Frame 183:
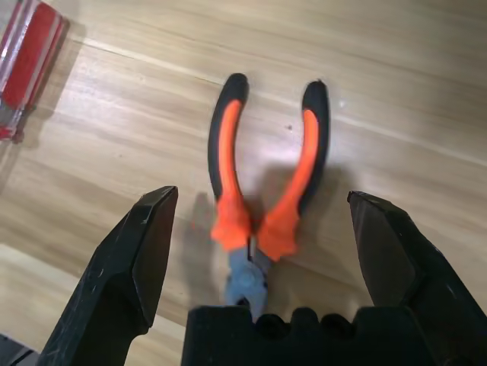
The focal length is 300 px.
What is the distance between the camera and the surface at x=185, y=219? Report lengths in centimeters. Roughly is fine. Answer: around 17 centimeters
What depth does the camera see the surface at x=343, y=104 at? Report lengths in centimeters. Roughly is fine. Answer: around 16 centimeters
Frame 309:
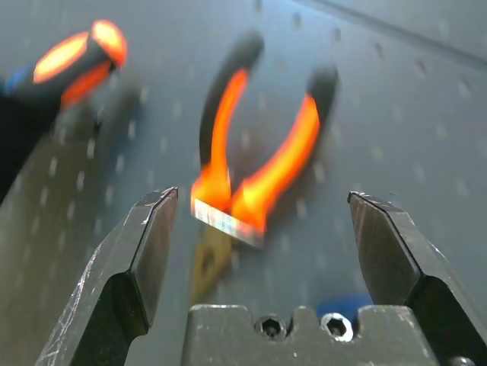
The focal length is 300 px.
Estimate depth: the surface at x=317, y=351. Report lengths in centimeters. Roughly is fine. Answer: around 5 centimeters
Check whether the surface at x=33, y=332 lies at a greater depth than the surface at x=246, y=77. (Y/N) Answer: Y
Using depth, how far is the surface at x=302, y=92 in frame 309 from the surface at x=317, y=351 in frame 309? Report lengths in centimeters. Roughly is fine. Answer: around 16 centimeters
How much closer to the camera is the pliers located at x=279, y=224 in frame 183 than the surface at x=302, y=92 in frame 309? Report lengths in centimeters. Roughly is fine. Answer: 3 centimeters
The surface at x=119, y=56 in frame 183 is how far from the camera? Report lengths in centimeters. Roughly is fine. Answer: around 18 centimeters
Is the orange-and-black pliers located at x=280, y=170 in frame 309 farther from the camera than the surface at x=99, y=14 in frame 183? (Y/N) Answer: N
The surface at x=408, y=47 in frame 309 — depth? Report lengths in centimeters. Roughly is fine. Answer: around 17 centimeters
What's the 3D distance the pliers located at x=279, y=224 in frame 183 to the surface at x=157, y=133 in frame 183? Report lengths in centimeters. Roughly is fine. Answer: around 9 centimeters
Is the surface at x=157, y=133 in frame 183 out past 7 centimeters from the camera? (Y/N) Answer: Y
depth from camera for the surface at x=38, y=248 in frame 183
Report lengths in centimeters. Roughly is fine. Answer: around 19 centimeters
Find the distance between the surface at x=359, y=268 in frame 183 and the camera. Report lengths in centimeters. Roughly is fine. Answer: around 15 centimeters
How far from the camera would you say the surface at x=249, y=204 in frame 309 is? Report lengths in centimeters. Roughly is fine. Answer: around 17 centimeters
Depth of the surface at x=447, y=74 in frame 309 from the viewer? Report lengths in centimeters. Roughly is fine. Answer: around 17 centimeters
